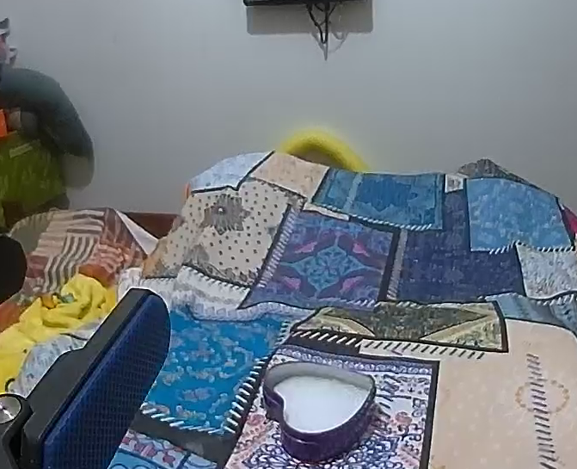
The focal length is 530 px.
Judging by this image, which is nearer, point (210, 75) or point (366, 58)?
point (366, 58)

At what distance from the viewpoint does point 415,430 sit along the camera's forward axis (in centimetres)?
44.4

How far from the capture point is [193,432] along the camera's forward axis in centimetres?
46.1

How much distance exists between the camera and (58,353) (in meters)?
0.606

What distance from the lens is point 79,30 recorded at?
71.56 inches

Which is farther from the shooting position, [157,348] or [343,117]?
[343,117]

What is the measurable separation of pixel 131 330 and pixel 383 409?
410 mm

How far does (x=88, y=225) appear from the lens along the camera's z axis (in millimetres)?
1338

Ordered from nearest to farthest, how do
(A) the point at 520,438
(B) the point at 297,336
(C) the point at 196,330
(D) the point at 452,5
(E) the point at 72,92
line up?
1. (A) the point at 520,438
2. (B) the point at 297,336
3. (C) the point at 196,330
4. (D) the point at 452,5
5. (E) the point at 72,92

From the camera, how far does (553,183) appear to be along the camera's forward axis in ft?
5.350

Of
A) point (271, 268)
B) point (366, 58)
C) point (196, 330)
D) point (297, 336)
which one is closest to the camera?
point (297, 336)

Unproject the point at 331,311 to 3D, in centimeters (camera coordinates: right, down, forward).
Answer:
(5.5, 10.2, 70.0)

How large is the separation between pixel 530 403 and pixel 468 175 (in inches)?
25.98

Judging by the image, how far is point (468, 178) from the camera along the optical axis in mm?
1022

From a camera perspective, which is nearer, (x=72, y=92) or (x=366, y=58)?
(x=366, y=58)

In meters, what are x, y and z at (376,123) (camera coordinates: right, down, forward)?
(0.284, -0.361, 1.692)

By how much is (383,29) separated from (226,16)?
53.2cm

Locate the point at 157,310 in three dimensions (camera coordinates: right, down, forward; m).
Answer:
(-0.032, 0.019, 0.126)

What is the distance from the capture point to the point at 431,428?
1.463ft

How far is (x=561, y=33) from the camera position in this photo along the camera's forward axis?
1.420m

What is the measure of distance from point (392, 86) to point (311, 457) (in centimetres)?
141.1

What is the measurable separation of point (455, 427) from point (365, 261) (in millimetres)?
433

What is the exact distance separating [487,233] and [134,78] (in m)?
1.430
